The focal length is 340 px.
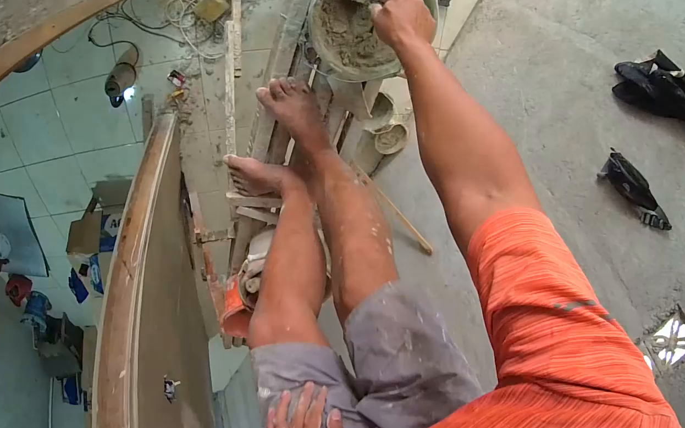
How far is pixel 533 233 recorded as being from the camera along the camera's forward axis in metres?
0.221

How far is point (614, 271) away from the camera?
0.995m

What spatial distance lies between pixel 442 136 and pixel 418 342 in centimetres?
26.2

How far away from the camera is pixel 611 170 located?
1.002 metres

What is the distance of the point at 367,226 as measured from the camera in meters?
0.527

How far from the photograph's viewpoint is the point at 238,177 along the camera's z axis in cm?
79.8

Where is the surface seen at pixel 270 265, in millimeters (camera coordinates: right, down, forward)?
(-134, 98, 621)

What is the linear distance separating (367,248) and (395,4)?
356 millimetres

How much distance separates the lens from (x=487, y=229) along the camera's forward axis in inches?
9.70

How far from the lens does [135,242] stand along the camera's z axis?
101.7 centimetres

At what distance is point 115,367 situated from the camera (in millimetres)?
695

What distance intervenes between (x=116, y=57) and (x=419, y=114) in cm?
174.7

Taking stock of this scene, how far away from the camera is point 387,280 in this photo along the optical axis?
1.496ft

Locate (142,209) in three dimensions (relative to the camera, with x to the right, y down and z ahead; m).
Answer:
(-0.763, -0.010, 1.134)

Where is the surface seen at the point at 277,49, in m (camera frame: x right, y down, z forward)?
(-0.133, -0.339, 0.630)

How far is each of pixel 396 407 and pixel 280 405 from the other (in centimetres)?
16.7
